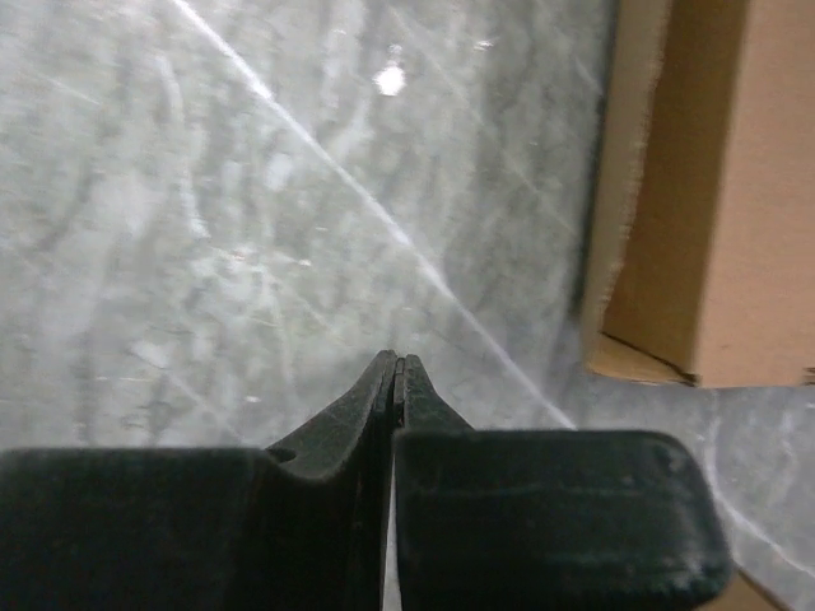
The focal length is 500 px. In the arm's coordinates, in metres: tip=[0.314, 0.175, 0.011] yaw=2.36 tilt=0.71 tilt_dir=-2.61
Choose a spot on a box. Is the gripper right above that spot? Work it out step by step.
Box: at (701, 293)
Spot straight below the gripper: (403, 353)
Error right in the image ≈ 0.059 m
Error up in the image ≈ 0.025 m
Image right, in the arm's axes = (cos(yaw), sin(yaw)) = (cos(2.36), sin(2.36)) = (-0.710, 0.704)
Image up, in the arm's axes = (-sin(yaw), cos(yaw)) = (-0.704, -0.710)
Move = error right × image right + error up × image up = 0.059 × (-0.710, 0.704) + 0.025 × (-0.704, -0.710) = (-0.059, 0.024) m
Goal = tip + move = (0.314, 0.175) + (-0.059, 0.024) = (0.255, 0.199) m
Distance to move = √((-0.059)² + 0.024²) = 0.064 m
Lined up (within 0.02 m)? 0.064 ≥ 0.02, so no
